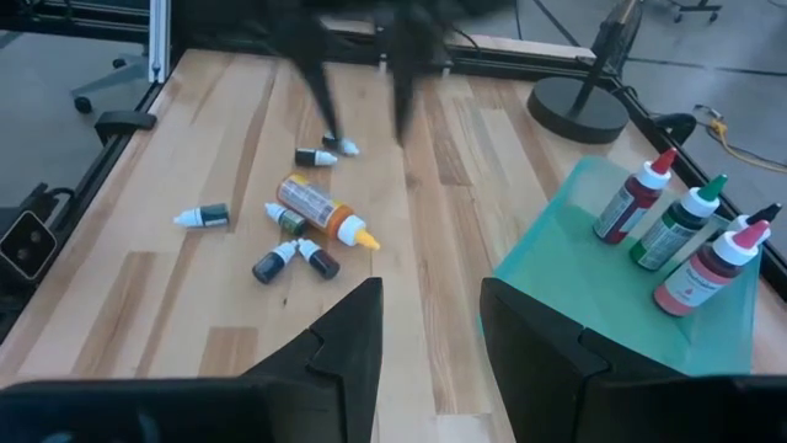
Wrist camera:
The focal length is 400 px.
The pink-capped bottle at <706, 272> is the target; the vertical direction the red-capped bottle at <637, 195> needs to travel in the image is down.
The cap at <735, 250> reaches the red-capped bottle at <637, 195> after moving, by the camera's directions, 1.6 inches to the left, 2.0 inches up and 2.7 inches forward.
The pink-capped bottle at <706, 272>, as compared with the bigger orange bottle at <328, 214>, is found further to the right in the image.
